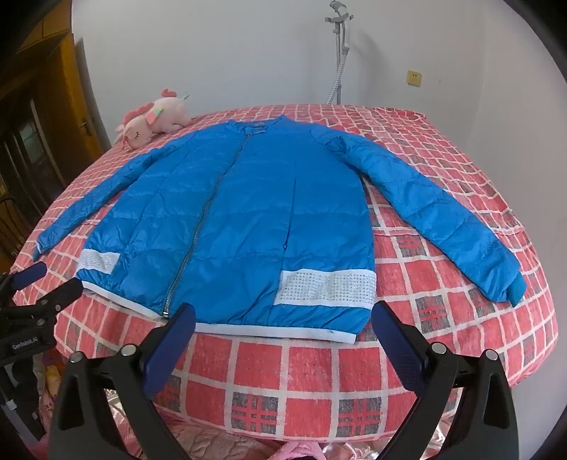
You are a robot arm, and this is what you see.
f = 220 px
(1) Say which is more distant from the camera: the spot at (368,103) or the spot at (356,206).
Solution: The spot at (368,103)
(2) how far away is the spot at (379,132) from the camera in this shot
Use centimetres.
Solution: About 51.9 cm
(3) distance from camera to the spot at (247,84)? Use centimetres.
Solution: About 101.3 cm
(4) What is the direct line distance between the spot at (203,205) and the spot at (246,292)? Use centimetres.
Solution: About 16.3 cm
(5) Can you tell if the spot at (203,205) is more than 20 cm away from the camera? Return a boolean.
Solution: True
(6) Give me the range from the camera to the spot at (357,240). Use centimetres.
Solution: About 23.2 cm
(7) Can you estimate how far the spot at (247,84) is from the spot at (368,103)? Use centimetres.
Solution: About 70.3 cm
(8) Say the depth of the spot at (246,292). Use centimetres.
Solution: About 20.2 cm
